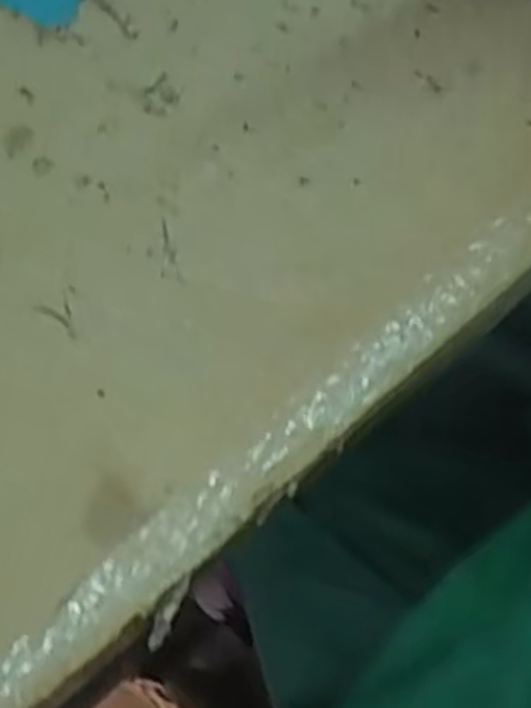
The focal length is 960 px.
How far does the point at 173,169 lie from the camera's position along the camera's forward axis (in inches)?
12.43

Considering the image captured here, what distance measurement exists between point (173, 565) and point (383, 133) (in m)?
0.156

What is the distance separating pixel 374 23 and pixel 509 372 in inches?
7.62

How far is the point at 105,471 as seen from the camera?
0.268 m

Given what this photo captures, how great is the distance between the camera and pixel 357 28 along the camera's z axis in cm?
33.9

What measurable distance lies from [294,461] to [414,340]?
0.169 feet

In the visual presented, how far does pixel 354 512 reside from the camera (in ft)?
1.418

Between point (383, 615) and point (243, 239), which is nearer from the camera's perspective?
point (243, 239)

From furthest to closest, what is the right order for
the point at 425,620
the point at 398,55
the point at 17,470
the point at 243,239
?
1. the point at 425,620
2. the point at 398,55
3. the point at 243,239
4. the point at 17,470

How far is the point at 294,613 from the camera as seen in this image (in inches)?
17.05

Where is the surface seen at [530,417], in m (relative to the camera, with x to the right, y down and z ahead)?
(0.124, 0.030, 0.455)

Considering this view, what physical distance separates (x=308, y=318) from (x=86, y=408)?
0.071 metres

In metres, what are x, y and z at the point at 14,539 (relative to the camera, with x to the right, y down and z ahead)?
(-0.069, 0.051, 0.261)

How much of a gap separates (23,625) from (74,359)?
78 mm

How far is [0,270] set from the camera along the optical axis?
0.979ft

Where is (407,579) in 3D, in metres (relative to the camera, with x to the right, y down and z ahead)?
(0.062, 0.100, 0.422)

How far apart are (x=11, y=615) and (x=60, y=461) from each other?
4.4 centimetres

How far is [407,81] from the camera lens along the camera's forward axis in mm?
328

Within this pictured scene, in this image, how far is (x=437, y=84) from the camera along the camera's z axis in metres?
0.326

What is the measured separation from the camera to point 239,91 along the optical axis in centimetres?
32.9

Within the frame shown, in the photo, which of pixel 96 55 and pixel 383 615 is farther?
pixel 383 615

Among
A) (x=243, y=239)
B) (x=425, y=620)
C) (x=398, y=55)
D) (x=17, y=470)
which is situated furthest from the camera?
(x=425, y=620)

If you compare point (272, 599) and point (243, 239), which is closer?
point (243, 239)
